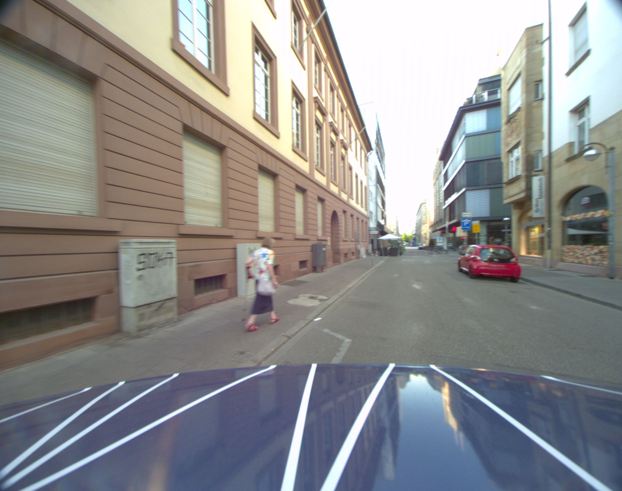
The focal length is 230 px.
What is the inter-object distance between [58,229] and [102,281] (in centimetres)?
93

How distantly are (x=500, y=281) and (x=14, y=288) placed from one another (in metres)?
13.5

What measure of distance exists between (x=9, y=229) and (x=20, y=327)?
48.3 inches

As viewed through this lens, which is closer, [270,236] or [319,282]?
[270,236]

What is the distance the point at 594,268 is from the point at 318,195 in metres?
12.3

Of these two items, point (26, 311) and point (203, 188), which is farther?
point (203, 188)

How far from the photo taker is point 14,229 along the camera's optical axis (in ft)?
9.11

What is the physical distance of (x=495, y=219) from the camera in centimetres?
2524

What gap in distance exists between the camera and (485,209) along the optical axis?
25787 mm

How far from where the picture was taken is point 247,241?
682cm

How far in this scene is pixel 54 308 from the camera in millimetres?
3055

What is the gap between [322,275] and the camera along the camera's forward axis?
11460mm

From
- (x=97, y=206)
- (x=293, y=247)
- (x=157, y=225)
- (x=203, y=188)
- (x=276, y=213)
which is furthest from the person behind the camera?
(x=293, y=247)

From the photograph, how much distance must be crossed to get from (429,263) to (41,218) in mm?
18971

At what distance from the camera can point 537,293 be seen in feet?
24.0

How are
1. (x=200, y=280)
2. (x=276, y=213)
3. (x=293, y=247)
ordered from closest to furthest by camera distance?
(x=200, y=280) → (x=276, y=213) → (x=293, y=247)

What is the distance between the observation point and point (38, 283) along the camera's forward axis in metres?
2.97

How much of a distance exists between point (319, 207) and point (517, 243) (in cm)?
1353

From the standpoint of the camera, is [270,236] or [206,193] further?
[270,236]

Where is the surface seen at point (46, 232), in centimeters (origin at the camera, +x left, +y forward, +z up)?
(340, 303, 17)

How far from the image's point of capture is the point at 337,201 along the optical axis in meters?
15.9

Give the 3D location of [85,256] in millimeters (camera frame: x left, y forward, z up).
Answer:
(3287, 3410, -163)

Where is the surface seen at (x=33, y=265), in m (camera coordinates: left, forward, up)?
(3.48, 2.95, -0.25)
